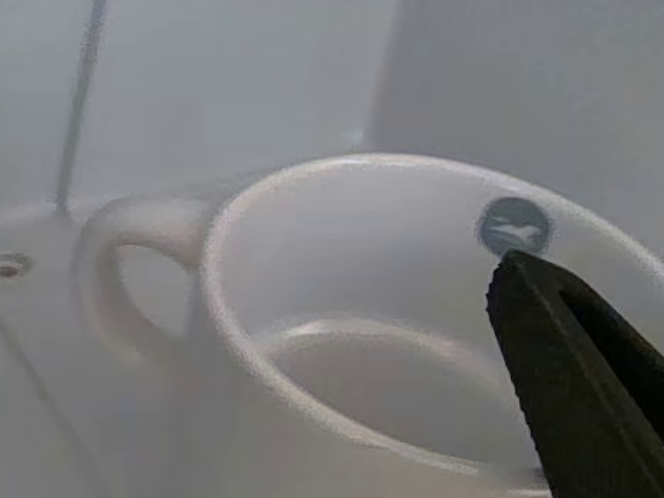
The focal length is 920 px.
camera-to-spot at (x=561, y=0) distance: 26.7 cm
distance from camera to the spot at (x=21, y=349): 19.3 cm
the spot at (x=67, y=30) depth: 24.7 cm
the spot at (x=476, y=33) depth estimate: 29.0 cm
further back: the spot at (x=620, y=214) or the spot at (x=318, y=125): The spot at (x=318, y=125)
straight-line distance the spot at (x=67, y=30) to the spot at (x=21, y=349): 9.8 cm
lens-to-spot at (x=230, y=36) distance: 28.1 cm
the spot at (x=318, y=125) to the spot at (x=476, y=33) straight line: 5.7 cm
